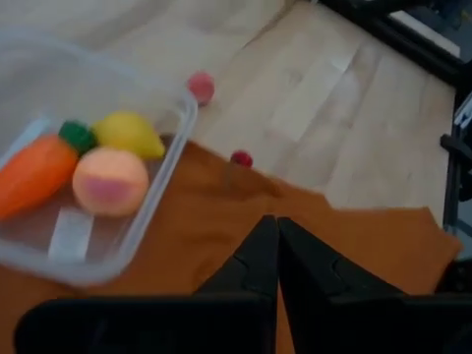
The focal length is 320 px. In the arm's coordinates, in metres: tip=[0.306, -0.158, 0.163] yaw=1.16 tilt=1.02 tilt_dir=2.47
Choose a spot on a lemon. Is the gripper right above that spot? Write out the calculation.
Lemon: at (130, 135)
Going straight down, the gripper lands at: (173, 326)
Error right in the image ≈ -0.063 m
Error up in the image ≈ 0.132 m
Image right, in the arm's axes = (cos(yaw), sin(yaw)) = (cos(1.16), sin(1.16)) = (0.399, 0.917)
Image up, in the arm's axes = (-sin(yaw), cos(yaw)) = (-0.917, 0.399)
Move = error right × image right + error up × image up = -0.063 × (0.399, 0.917) + 0.132 × (-0.917, 0.399) = (-0.146, -0.005) m
New position = tip + move = (0.306, -0.158) + (-0.146, -0.005) = (0.160, -0.163) m
Length of the move = √((-0.146)² + (-0.005)²) = 0.146 m
Lined up (within 0.02 m)? 0.146 ≥ 0.02, so no
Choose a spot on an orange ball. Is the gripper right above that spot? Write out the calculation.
Orange ball: at (111, 181)
Going straight down, the gripper lands at: (173, 326)
Error right in the image ≈ -0.066 m
Error up in the image ≈ 0.081 m
Image right, in the arm's axes = (cos(yaw), sin(yaw)) = (cos(1.16), sin(1.16)) = (0.399, 0.917)
Image up, in the arm's axes = (-sin(yaw), cos(yaw)) = (-0.917, 0.399)
Move = error right × image right + error up × image up = -0.066 × (0.399, 0.917) + 0.081 × (-0.917, 0.399) = (-0.101, -0.028) m
New position = tip + move = (0.306, -0.158) + (-0.101, -0.028) = (0.205, -0.186) m
Length of the move = √((-0.101)² + (-0.028)²) = 0.105 m
Lined up (within 0.02 m)? 0.105 ≥ 0.02, so no
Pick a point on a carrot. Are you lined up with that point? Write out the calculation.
Carrot: at (27, 175)
Going straight down, the gripper lands at: (173, 326)
Error right in the image ≈ -0.120 m
Error up in the image ≈ 0.081 m
Image right, in the arm's axes = (cos(yaw), sin(yaw)) = (cos(1.16), sin(1.16)) = (0.399, 0.917)
Image up, in the arm's axes = (-sin(yaw), cos(yaw)) = (-0.917, 0.399)
Move = error right × image right + error up × image up = -0.120 × (0.399, 0.917) + 0.081 × (-0.917, 0.399) = (-0.122, -0.078) m
New position = tip + move = (0.306, -0.158) + (-0.122, -0.078) = (0.184, -0.236) m
Length of the move = √((-0.122)² + (-0.078)²) = 0.145 m
Lined up (within 0.02 m)? 0.145 ≥ 0.02, so no
